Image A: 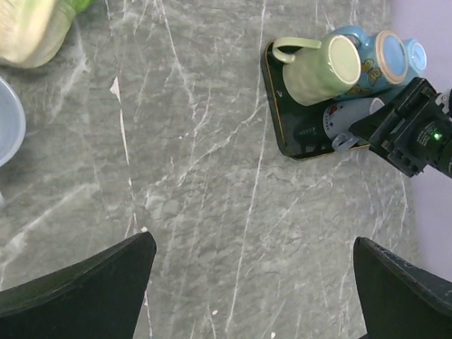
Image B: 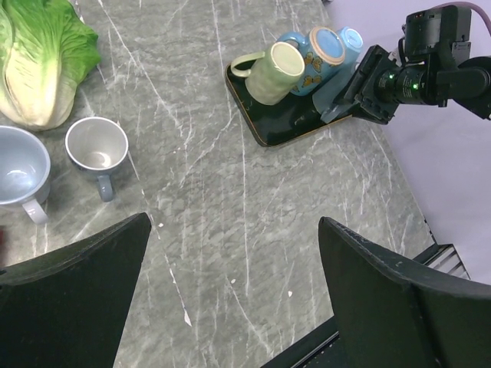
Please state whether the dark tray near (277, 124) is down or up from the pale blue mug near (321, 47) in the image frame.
down

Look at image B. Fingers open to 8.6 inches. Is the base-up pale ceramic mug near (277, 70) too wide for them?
no

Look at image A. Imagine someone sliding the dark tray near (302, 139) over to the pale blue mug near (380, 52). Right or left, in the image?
right

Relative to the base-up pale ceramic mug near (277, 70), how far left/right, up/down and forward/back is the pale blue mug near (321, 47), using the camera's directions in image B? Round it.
3 inches right / 2 inches up / 1 inch forward

